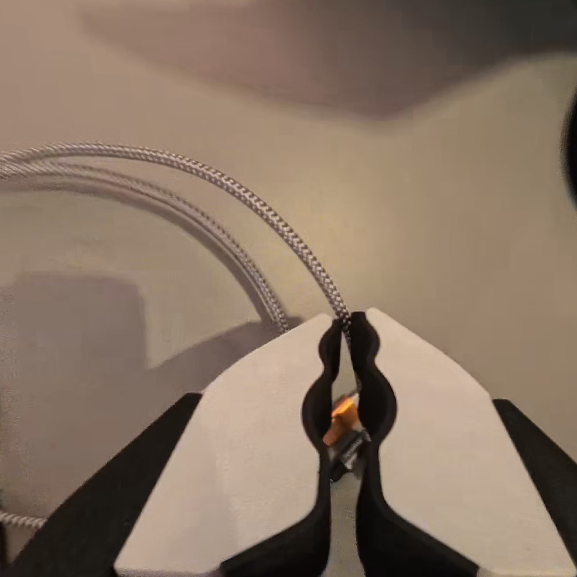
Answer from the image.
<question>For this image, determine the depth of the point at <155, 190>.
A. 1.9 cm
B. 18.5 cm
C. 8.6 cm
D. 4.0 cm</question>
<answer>B.</answer>
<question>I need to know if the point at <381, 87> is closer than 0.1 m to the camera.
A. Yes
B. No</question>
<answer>B.</answer>
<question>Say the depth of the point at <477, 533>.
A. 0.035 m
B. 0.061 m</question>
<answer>B.</answer>
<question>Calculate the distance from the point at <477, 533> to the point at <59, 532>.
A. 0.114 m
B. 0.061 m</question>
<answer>B.</answer>
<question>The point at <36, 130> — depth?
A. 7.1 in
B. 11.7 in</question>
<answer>A.</answer>
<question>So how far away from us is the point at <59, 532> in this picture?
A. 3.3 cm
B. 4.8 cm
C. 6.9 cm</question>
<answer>C.</answer>
